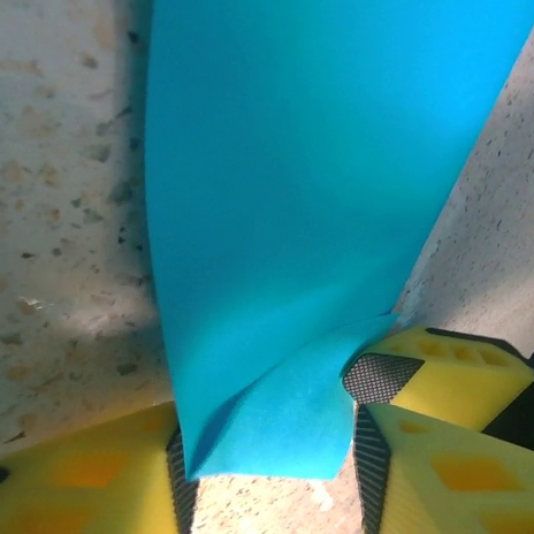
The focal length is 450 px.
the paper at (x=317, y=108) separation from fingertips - 0.063 m.
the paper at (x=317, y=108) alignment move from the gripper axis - 0.006 m right, then 0.060 m up.
